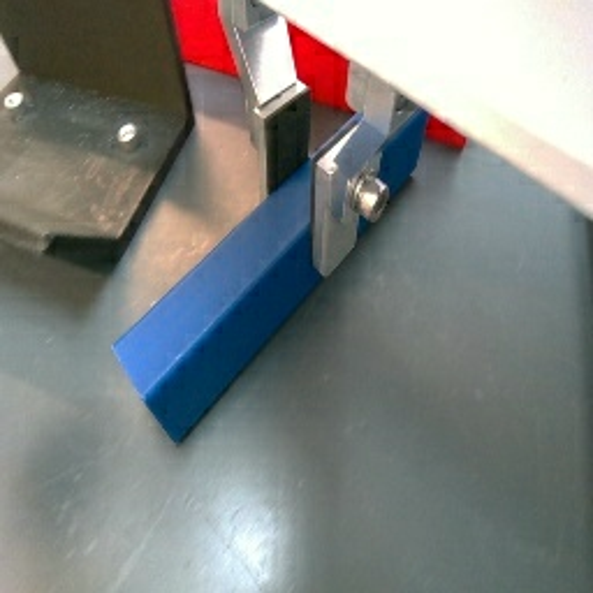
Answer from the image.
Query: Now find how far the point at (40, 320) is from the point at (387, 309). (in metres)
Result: I get 0.152 metres.
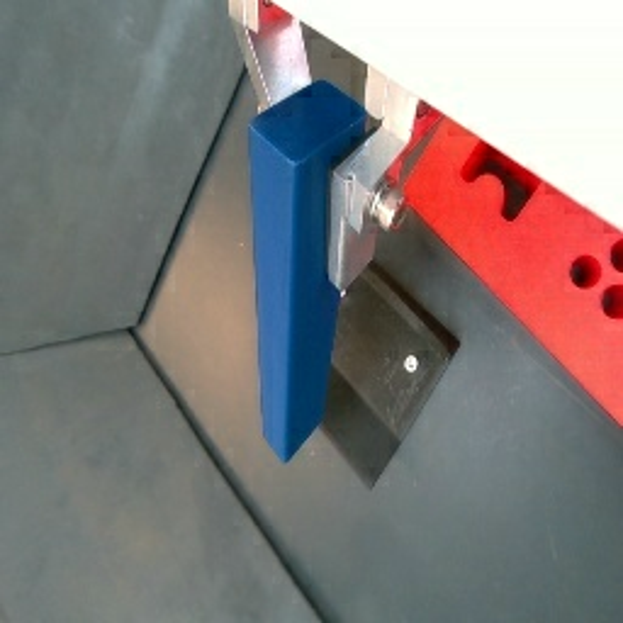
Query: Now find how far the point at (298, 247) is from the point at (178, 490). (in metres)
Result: I get 0.328 metres.
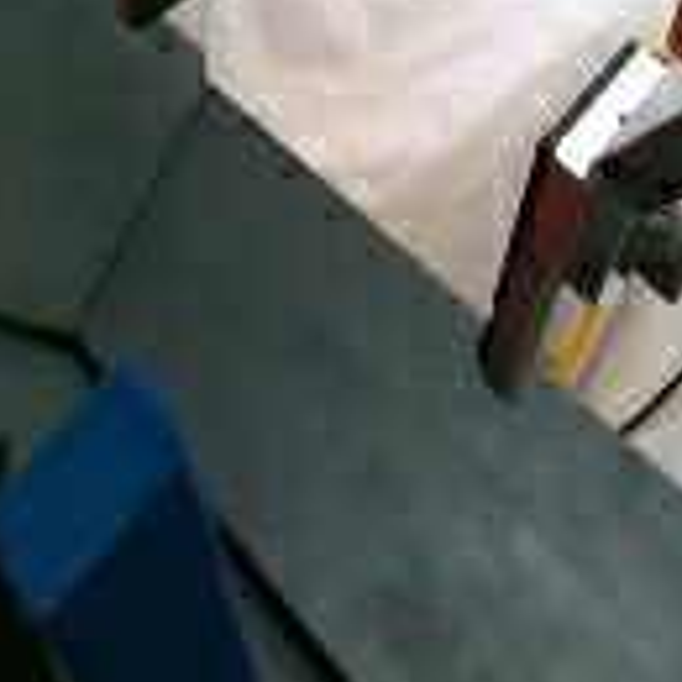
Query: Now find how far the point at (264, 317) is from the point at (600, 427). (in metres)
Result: I get 0.203 metres.
